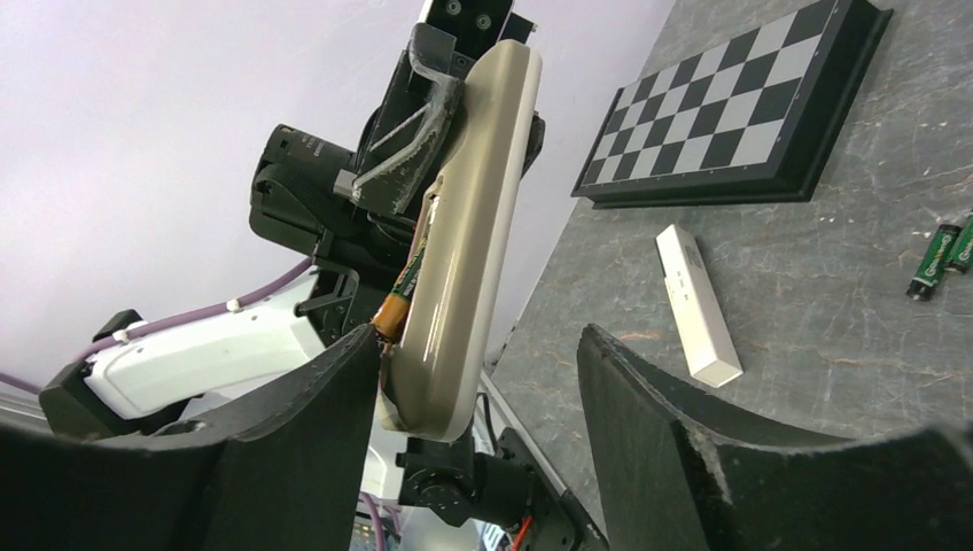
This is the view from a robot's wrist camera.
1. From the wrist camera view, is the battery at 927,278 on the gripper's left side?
No
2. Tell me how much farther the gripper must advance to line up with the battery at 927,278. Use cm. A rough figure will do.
Approx. 8 centimeters.
